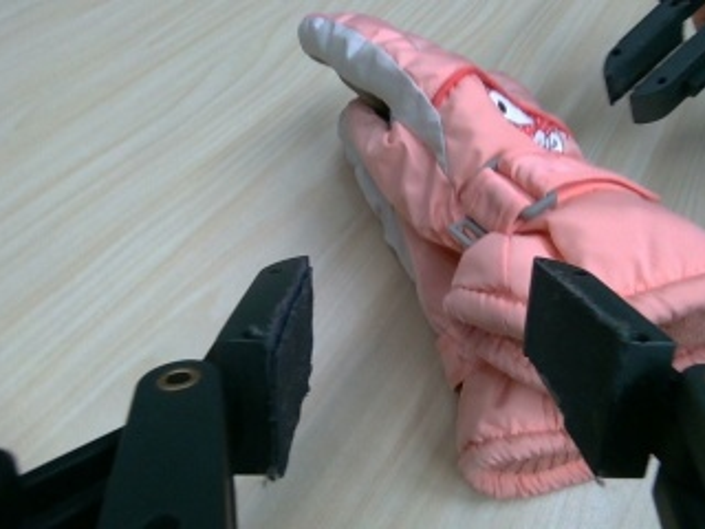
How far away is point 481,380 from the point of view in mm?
177

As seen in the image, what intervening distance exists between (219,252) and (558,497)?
18.6cm

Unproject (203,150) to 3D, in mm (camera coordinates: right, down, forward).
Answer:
(-84, -64, 276)

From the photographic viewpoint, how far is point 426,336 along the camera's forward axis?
220 mm

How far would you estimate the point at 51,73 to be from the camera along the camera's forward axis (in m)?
0.305

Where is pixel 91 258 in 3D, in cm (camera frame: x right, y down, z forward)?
(-12.4, -0.3, 23.5)

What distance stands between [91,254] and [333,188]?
12.4cm

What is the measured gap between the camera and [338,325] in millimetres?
221

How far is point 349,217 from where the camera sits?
0.255 metres

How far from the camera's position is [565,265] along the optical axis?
0.303 ft

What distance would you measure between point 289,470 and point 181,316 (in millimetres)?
84

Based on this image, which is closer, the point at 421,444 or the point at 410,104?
the point at 410,104

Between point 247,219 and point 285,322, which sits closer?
point 285,322

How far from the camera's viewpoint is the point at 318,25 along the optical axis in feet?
0.666

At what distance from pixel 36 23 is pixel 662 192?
0.418 meters

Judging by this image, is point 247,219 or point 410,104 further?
point 247,219

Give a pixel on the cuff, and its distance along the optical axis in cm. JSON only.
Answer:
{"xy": [620, 265], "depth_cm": 12.5}

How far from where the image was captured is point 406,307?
22.7cm
